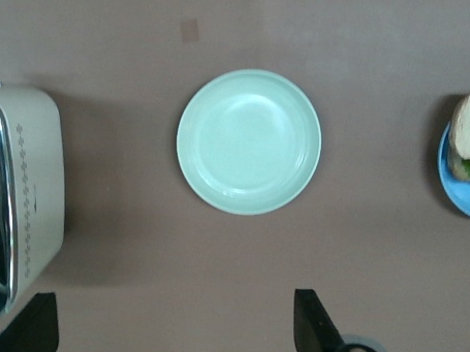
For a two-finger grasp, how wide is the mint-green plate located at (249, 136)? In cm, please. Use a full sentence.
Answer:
Width-wise, the mint-green plate located at (249, 136) comes in at 20.0cm.
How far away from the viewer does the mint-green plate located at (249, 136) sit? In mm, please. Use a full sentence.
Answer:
The mint-green plate located at (249, 136) sits 567mm from the camera.
